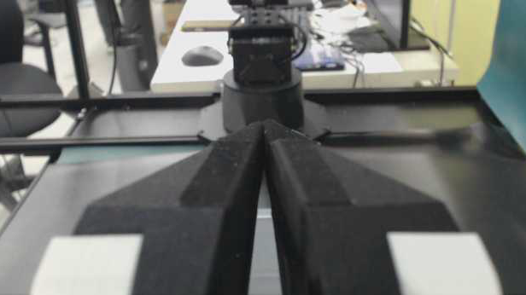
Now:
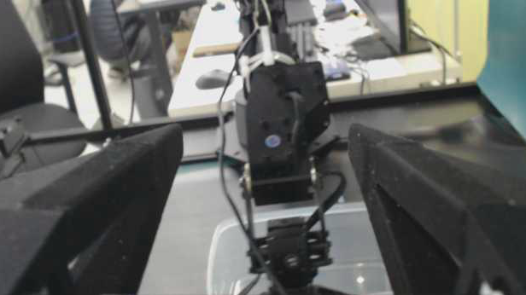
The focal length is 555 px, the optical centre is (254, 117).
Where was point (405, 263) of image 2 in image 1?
on the gripper
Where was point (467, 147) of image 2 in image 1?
[463, 155]
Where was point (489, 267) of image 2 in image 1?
on the gripper
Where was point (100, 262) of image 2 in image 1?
on the gripper
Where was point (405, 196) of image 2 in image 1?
on the gripper
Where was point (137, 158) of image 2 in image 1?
on the gripper
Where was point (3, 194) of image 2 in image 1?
on the gripper
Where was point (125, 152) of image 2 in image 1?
on the gripper
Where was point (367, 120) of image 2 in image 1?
[360, 116]
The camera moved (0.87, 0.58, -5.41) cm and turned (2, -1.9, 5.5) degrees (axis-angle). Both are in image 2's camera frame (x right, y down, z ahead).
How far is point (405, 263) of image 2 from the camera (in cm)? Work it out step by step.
Same point in image 1: it moves with the camera, so can't triangulate
Depth by eye: about 12.2 cm
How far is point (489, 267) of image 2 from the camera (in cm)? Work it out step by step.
Same point in image 1: it moves with the camera, so can't triangulate
Depth by eye: about 8.6 cm
